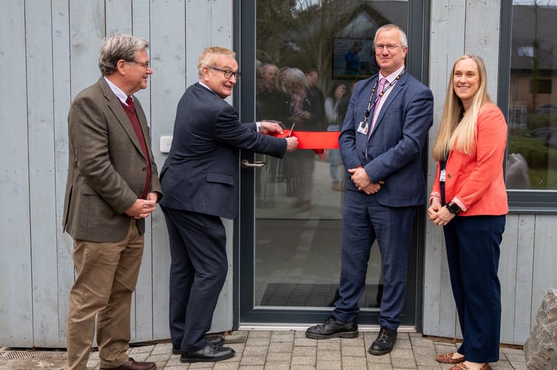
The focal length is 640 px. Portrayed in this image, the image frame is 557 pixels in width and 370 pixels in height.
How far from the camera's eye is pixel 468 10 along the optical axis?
4.23m

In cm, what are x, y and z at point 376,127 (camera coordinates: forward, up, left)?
(409, 37, -63)

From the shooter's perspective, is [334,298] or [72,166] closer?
[72,166]

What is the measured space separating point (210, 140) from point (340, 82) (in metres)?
1.13

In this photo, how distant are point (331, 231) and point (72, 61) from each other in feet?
7.04

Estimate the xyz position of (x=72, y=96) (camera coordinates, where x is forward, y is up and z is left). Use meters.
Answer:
(4.32, 0.60, 1.39)

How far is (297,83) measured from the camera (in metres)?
4.50

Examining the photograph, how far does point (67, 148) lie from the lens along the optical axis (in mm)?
4355

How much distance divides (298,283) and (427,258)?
37.7 inches

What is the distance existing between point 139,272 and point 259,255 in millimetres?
855

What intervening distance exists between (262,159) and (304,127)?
14.6 inches

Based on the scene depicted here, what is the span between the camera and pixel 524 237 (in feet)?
14.2

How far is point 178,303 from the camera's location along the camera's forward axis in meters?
4.19

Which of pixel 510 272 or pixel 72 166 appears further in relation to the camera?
pixel 510 272

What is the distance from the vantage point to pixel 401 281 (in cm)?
418

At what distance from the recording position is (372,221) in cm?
419

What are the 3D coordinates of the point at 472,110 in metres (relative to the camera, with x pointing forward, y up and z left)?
(3.69, 0.43, -1.12)

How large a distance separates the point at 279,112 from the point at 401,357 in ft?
6.08

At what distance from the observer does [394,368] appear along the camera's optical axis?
395 centimetres

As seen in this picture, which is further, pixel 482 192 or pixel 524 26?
pixel 524 26

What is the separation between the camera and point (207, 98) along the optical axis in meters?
3.90
